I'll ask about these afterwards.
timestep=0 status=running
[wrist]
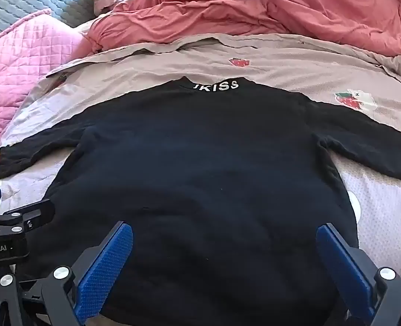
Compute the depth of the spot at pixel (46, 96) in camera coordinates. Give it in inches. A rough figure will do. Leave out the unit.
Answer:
22
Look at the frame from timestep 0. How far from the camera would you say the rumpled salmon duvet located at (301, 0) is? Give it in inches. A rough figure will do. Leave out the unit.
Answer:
22
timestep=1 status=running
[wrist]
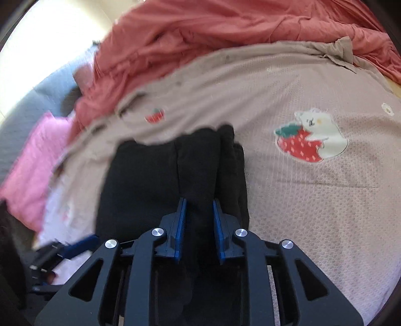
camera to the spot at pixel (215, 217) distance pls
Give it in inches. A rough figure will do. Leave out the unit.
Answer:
4
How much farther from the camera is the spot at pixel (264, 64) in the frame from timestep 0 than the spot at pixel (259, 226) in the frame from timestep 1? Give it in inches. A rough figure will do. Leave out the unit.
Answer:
15
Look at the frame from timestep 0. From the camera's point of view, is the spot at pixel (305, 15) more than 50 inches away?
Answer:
no
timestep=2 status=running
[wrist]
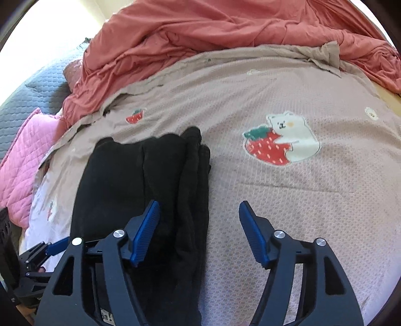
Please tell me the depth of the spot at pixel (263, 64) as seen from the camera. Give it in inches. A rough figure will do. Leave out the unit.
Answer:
11
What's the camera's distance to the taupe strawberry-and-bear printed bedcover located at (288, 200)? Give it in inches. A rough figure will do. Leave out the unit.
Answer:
5
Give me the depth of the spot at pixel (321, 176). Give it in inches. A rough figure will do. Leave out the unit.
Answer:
5
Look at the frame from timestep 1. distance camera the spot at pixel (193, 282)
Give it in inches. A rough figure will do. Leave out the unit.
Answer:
4
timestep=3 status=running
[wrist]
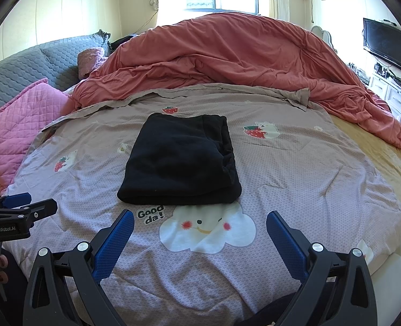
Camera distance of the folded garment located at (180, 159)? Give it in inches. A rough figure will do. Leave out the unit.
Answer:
10
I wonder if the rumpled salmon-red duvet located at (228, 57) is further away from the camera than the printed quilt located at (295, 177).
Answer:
yes
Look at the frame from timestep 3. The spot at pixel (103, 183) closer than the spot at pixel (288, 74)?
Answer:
yes
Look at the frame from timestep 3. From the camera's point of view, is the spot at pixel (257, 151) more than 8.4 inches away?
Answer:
yes
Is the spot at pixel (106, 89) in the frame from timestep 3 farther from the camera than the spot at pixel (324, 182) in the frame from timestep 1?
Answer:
yes
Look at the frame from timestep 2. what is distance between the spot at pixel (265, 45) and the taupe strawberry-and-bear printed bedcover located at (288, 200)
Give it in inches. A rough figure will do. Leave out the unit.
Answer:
15
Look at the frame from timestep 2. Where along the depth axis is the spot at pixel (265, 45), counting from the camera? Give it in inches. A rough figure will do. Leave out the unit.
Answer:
11
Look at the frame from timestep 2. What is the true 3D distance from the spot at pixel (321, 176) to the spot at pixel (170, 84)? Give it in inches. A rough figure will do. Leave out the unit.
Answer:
15
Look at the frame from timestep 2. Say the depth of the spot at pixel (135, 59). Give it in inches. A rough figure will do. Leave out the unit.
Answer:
15
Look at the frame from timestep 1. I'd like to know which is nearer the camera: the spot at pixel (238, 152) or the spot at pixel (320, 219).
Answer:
spot at pixel (320, 219)
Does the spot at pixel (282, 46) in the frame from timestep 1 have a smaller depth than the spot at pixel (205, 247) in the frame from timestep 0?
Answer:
no
